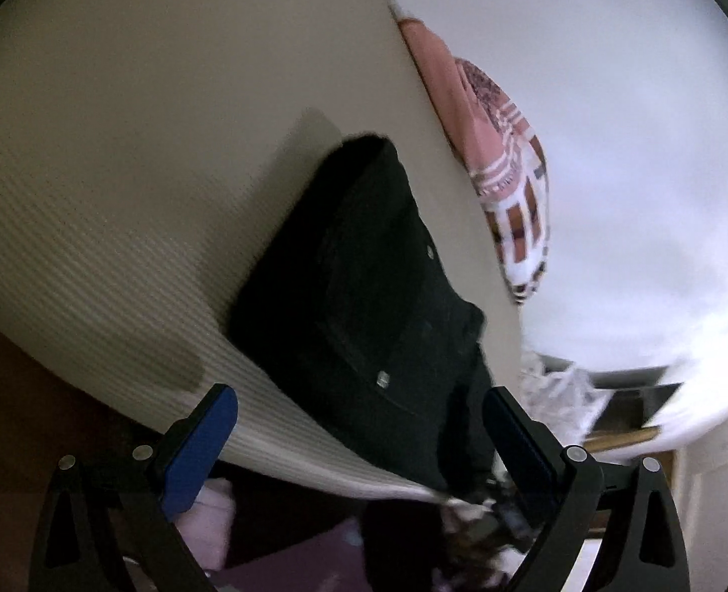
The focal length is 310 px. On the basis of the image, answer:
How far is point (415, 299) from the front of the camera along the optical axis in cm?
22.9

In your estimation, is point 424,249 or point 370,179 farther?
point 424,249

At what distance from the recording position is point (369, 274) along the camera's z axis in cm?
17.4

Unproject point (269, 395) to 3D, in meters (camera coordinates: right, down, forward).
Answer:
(-0.047, 0.050, 0.143)

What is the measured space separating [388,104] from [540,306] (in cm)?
101.8

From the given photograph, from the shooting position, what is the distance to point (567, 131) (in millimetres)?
523

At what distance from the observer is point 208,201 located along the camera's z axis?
126 millimetres

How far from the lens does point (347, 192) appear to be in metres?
0.15

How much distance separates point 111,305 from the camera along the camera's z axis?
3.40 inches

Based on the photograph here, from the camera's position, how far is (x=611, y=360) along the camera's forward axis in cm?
115.5

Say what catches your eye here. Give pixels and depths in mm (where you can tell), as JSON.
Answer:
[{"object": "white wall", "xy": [633, 135]}, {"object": "pants", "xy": [368, 301], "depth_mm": 174}]

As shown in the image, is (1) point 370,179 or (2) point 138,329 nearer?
(2) point 138,329

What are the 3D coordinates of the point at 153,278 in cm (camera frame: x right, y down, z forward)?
(-8.4, -0.7, 10.2)

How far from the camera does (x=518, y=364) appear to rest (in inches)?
33.27

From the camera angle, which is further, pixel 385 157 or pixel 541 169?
pixel 541 169

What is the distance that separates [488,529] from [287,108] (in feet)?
1.60

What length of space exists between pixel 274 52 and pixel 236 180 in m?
0.11

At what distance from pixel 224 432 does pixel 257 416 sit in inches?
1.50
